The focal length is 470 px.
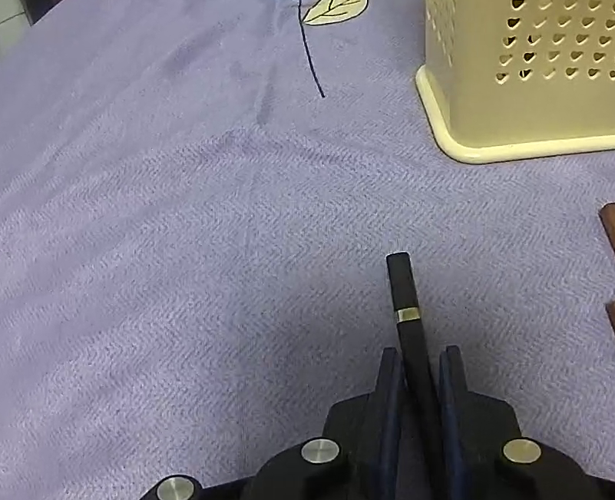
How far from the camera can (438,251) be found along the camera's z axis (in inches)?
5.73

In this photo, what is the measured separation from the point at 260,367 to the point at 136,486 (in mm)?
53

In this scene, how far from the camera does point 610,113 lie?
0.145 meters

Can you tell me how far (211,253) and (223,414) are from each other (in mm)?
54

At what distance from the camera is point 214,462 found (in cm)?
12.1

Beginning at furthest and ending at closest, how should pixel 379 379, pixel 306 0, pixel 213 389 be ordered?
pixel 306 0
pixel 213 389
pixel 379 379

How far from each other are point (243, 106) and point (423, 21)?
0.105 meters

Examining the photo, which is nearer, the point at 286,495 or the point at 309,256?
the point at 286,495

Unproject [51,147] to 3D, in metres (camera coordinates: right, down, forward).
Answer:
(-0.131, -0.048, 0.207)

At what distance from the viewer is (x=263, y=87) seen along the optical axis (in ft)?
0.665

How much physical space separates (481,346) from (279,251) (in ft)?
0.231

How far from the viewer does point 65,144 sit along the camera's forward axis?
206 millimetres

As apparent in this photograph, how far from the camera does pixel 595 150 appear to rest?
15.7cm

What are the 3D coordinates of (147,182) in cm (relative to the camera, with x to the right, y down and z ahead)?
(-6.5, -2.6, 18.1)

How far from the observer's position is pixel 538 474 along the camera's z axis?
0.064 meters

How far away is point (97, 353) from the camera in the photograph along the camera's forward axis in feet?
0.472

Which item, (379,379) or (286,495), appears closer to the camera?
(286,495)

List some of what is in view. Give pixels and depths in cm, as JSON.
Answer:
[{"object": "black chopstick", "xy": [403, 288], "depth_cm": 13.7}]
